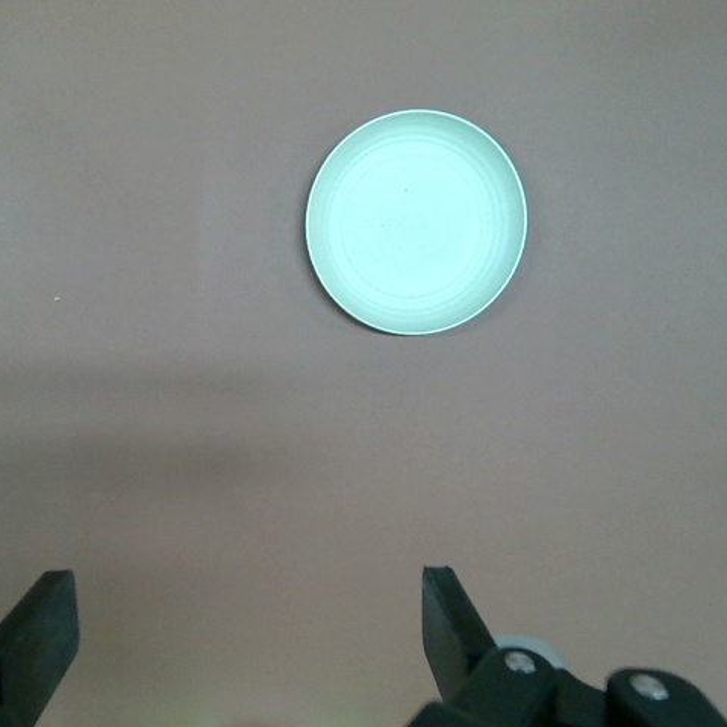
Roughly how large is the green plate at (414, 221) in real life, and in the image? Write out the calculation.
True size ≈ 22.4 cm
Edge pixels: (416, 109), (416, 335)
Size in pixels = 335 - 109 = 226 px
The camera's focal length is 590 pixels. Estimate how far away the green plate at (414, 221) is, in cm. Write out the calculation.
Depth = focal length * true size / size in pixels = 590 * 22.4 / 226 = 58.5 cm
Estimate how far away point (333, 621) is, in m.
0.667
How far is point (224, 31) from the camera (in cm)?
59.4
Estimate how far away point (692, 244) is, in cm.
60.6
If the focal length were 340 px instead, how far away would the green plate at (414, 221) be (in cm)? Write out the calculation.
Depth = focal length * true size / size in pixels = 340 * 22.4 / 226 = 33.7 cm
